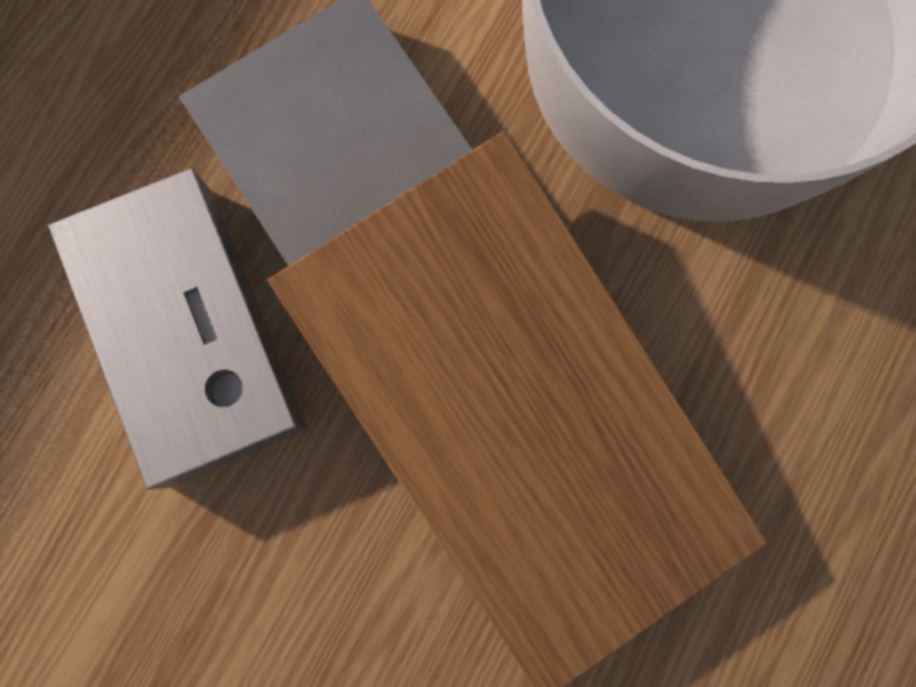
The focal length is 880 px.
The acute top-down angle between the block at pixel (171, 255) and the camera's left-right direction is 67°.
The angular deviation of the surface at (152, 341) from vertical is 90°.
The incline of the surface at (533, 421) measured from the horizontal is 9°.
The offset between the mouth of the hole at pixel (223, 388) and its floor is 0.011 metres.
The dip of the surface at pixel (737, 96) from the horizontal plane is 0°.
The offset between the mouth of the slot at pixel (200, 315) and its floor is 0.004 metres.
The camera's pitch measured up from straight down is 8°.
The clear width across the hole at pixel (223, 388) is 0.012 metres.
